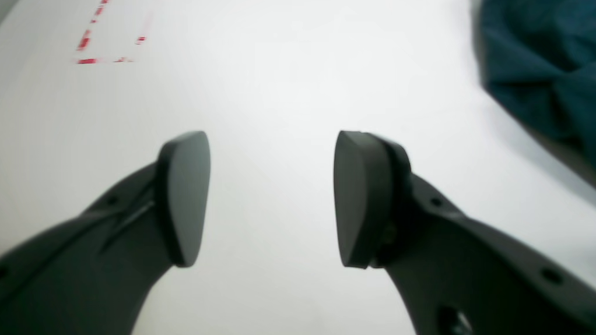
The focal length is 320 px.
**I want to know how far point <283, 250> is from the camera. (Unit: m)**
0.223 m

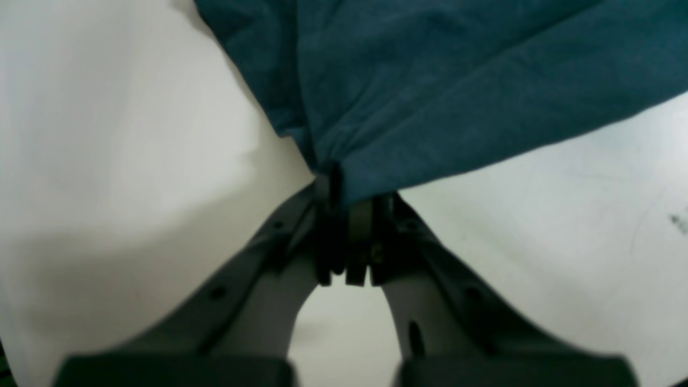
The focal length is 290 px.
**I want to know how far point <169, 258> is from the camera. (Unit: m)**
0.202 m

